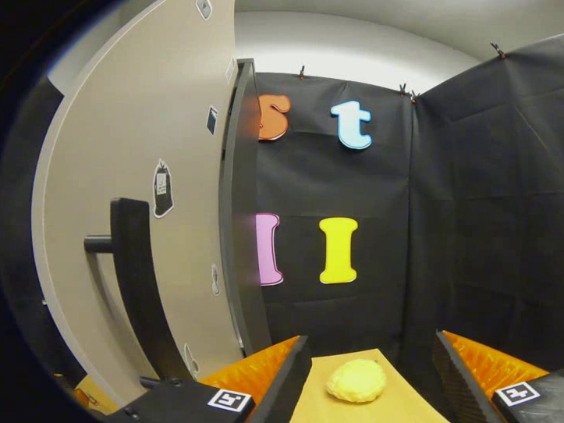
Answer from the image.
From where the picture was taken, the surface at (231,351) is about 31.2 cm away.
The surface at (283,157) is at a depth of 89.1 cm.
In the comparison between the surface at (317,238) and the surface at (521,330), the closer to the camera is the surface at (521,330).
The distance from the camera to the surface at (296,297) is 87.0 cm.
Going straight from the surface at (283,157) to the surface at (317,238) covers 35.1 cm.
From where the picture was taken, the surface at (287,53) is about 97.4 cm away.
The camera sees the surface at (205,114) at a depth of 28.7 cm.
